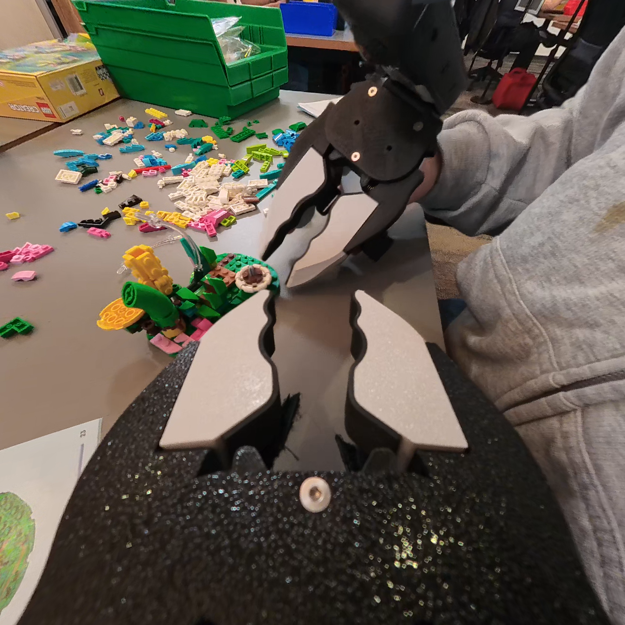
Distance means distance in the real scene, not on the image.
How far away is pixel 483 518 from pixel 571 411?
0.362 feet

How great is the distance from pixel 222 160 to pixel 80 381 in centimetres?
32.8

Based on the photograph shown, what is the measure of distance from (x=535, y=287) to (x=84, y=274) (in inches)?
13.41

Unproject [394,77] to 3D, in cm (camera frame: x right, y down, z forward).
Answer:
(4.9, -14.1, 15.8)

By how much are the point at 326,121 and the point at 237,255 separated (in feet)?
0.429

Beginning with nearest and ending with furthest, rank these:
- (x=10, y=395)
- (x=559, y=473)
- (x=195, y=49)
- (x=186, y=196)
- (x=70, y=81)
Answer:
(x=559, y=473) < (x=10, y=395) < (x=186, y=196) < (x=195, y=49) < (x=70, y=81)

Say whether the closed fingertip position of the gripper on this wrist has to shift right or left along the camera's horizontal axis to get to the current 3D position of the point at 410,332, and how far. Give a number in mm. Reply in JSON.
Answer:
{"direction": "right", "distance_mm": 36}

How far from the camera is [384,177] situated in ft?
0.583

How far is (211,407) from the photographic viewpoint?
0.230ft

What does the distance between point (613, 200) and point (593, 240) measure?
0.024m

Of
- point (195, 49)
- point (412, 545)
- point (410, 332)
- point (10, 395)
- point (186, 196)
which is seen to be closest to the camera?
point (412, 545)

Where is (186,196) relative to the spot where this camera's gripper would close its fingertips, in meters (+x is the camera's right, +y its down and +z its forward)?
(-0.151, -0.129, 0.168)

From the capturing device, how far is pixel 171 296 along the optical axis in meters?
0.191

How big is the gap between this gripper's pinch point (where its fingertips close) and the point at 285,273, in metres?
0.105

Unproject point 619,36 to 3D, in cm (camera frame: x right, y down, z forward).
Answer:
(23.1, -20.8, 19.7)

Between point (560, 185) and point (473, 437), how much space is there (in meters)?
0.200

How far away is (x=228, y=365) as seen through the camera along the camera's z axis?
8.3cm

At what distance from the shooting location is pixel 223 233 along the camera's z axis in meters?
0.275

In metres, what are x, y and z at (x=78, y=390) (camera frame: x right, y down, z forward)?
(-0.150, 0.050, 0.169)

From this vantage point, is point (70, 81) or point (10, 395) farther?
point (70, 81)

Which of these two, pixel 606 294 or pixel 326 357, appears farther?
pixel 326 357

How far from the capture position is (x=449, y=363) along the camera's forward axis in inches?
3.34

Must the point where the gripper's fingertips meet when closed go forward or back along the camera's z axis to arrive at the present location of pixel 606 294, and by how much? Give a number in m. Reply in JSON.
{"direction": "back", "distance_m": 0.025}

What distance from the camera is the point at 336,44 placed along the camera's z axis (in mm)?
1285

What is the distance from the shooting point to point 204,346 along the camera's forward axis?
90 mm

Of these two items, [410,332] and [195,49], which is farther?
[195,49]

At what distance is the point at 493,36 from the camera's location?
2985mm
